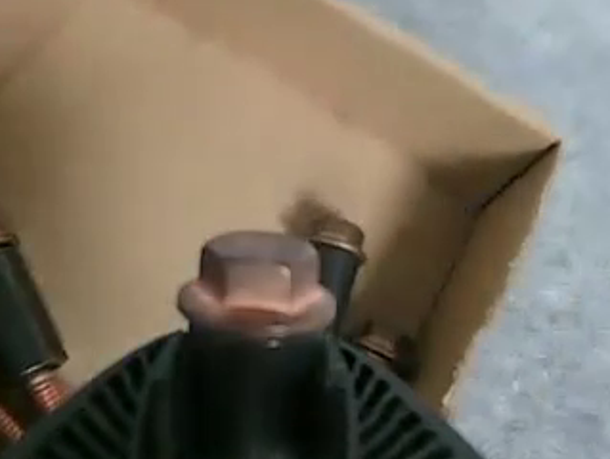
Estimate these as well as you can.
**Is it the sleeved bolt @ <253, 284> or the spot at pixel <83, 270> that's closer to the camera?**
It's the sleeved bolt @ <253, 284>.

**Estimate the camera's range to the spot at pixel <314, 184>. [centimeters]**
Around 28.3 cm.

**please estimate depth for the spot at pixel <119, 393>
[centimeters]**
I'd say 10.9 cm.

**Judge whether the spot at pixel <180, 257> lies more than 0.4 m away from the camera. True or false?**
false

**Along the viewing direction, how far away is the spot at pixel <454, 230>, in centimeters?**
28.8 cm or so.

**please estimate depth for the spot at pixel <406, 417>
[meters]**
Looks like 0.108 m.

